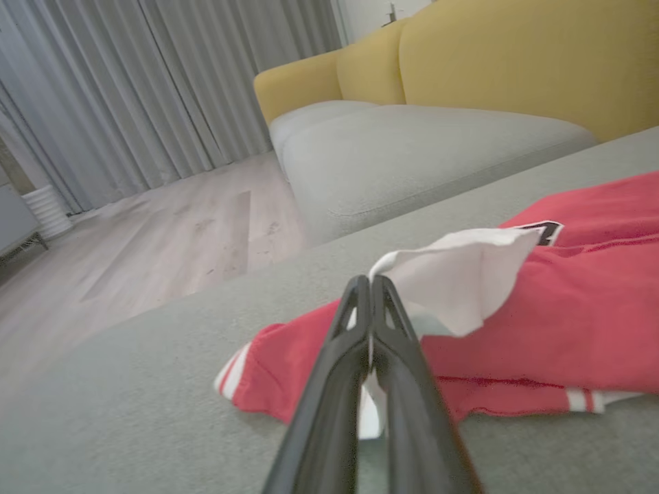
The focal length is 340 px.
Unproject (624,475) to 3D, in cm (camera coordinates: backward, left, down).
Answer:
(-10.7, -11.3, 8.8)

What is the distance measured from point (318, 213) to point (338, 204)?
0.066m

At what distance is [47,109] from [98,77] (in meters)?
0.532

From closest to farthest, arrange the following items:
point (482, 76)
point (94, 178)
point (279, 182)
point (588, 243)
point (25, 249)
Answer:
point (588, 243) → point (482, 76) → point (279, 182) → point (25, 249) → point (94, 178)

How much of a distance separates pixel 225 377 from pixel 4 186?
2948 mm

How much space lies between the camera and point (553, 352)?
0.143 m

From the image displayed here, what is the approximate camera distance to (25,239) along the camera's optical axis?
2.334 metres

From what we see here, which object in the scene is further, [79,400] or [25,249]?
[25,249]

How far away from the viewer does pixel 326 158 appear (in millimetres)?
833

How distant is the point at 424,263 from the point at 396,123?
886 millimetres

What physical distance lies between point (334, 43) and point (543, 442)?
12.540 ft

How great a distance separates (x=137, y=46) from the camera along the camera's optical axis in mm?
3093

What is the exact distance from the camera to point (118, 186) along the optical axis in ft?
11.423

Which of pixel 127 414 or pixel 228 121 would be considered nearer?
pixel 127 414

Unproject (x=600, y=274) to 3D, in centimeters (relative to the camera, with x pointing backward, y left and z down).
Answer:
(-16.5, -14.9, 1.5)

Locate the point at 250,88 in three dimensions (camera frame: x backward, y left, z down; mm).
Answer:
(-3359, 743, -1524)

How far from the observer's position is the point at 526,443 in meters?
0.129

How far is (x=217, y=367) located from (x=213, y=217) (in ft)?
6.063

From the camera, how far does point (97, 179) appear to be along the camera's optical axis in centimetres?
342.4

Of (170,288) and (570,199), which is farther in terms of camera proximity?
(170,288)

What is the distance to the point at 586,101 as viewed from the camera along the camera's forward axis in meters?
0.617

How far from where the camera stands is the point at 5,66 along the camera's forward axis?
9.763 ft

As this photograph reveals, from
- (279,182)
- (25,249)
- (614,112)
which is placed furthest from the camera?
(25,249)
